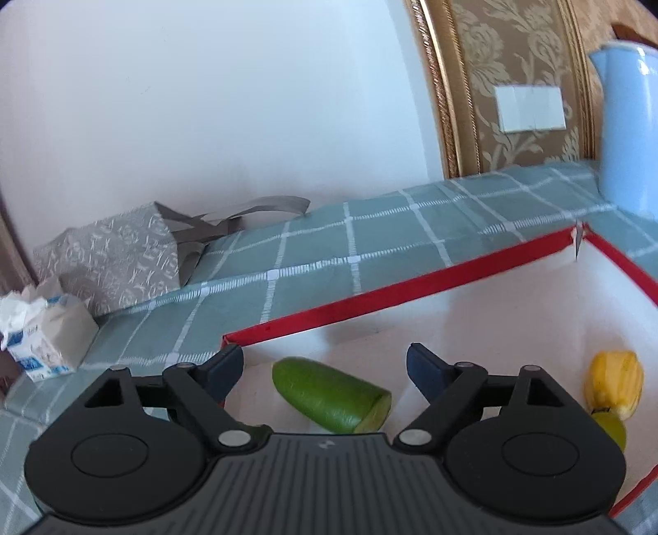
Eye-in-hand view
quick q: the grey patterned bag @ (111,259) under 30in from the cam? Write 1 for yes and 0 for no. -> 1
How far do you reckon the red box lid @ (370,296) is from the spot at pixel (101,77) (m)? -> 0.762m
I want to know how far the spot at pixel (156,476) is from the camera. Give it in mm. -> 43mm
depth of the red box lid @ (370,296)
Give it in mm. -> 218mm
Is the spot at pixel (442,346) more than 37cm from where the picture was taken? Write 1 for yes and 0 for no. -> 0
